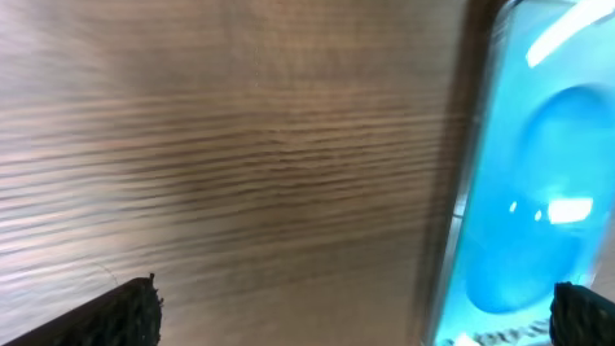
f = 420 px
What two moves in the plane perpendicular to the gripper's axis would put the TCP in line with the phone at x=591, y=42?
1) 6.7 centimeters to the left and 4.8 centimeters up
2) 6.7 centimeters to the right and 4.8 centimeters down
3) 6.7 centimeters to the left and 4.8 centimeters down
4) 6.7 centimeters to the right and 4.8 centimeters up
4

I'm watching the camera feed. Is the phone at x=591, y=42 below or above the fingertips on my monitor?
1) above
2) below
1

